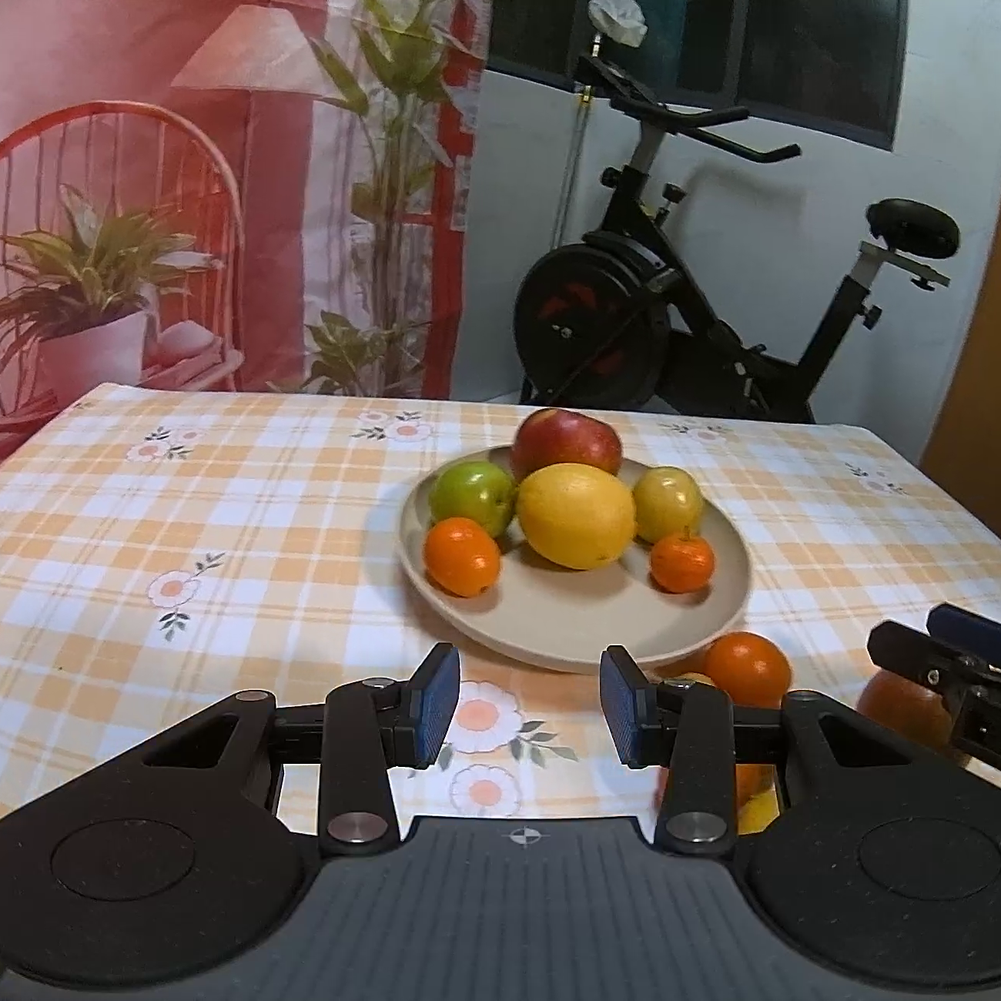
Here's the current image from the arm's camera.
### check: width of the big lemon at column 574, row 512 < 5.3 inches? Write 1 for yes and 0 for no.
1

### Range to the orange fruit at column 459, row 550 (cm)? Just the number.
28

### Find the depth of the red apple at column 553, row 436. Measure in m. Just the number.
0.34

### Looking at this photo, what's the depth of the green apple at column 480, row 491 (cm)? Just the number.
30

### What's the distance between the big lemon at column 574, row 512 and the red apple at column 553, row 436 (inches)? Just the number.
3

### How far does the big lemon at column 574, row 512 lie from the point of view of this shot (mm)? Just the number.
288

